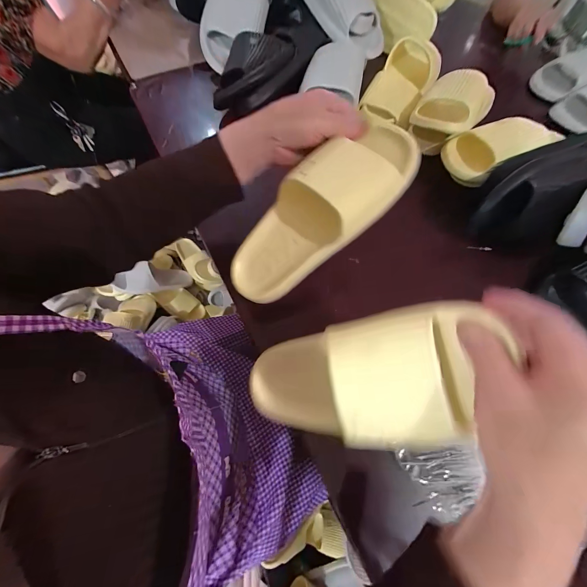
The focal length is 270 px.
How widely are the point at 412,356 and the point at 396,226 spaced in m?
0.405

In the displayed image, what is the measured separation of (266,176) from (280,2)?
51.5cm

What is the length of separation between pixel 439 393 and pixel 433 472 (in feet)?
0.592

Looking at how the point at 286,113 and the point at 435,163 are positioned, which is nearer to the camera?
the point at 286,113

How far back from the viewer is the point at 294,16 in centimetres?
60.8

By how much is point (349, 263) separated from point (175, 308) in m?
0.712

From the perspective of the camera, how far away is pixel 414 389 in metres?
0.192

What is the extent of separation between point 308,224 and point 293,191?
3.7cm

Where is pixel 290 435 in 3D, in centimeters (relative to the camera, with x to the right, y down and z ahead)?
(-0.5, 24.4, 45.8)

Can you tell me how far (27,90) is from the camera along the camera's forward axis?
71.6 cm

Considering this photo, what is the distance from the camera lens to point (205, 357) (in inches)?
19.46

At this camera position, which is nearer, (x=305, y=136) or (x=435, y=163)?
(x=305, y=136)

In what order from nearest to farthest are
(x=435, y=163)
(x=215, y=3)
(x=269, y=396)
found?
(x=269, y=396) → (x=435, y=163) → (x=215, y=3)

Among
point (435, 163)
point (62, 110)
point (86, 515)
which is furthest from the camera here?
point (62, 110)

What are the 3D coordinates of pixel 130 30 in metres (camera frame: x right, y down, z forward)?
(-0.449, -0.723, 0.731)

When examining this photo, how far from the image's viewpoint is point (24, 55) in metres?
0.663

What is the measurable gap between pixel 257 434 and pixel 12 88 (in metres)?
1.068

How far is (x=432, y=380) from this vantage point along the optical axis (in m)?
0.186

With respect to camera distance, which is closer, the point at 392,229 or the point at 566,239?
the point at 566,239

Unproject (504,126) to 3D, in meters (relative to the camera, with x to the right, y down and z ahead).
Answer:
(0.352, -0.280, 0.445)

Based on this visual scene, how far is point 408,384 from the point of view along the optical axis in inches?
7.70

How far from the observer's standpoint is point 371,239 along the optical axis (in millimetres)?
560

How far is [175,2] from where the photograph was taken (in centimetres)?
62.1
